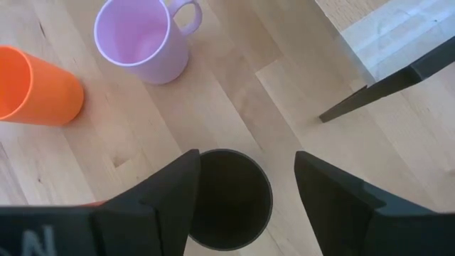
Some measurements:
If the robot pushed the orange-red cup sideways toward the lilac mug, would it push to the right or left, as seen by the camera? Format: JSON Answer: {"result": "right"}
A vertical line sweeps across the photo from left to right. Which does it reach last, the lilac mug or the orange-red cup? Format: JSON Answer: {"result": "the lilac mug"}
